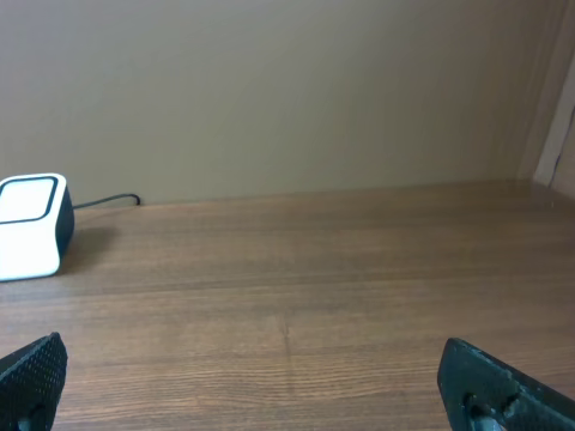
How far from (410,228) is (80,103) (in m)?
0.491

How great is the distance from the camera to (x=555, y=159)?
0.665 meters

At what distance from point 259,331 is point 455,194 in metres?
0.430

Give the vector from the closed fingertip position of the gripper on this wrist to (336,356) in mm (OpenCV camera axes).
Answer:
(49, 85, 241)

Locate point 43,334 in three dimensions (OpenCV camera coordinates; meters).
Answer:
(-0.231, 0.113, 0.347)

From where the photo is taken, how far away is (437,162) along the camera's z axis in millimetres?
660

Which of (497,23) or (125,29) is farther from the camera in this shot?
(497,23)

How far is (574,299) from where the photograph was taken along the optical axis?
0.409m

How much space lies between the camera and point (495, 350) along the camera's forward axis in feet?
1.138

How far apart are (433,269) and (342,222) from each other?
0.477 ft

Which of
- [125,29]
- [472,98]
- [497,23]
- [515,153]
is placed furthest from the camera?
[515,153]

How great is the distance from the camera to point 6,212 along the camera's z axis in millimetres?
423

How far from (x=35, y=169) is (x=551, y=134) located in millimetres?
816

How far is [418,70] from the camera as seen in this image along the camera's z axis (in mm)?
584

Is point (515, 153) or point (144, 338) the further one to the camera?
point (515, 153)

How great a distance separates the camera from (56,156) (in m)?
0.554

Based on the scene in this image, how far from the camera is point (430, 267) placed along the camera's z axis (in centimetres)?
45.8

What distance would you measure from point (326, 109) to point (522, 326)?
37.3 cm

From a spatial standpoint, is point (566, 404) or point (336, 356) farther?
point (336, 356)

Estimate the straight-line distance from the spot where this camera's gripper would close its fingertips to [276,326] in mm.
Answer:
281

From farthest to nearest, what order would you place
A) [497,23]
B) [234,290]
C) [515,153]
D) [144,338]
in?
1. [515,153]
2. [497,23]
3. [234,290]
4. [144,338]

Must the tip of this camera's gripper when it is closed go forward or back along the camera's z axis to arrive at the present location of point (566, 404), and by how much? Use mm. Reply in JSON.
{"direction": "back", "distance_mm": 27}

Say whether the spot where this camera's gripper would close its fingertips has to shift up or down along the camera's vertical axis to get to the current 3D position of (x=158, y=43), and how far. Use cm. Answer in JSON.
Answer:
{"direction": "up", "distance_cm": 26.7}

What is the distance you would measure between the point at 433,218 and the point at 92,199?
1.691 feet

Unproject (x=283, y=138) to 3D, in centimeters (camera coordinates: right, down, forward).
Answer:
(-0.8, -11.9, 59.9)

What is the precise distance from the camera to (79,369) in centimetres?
31.3

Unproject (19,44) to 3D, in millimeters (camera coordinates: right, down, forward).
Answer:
(-354, -226, 479)
